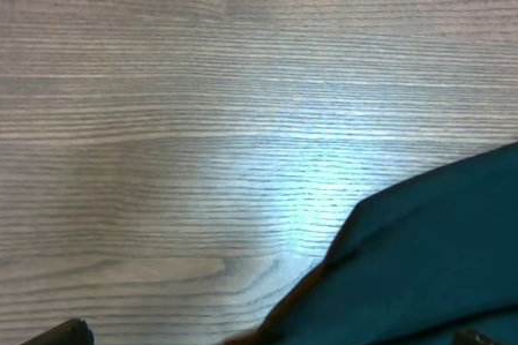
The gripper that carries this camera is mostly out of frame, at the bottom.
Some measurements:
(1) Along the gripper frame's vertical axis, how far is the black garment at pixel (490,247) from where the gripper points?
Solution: 8.7 cm down
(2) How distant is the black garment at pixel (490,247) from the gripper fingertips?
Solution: Roughly 26.9 cm
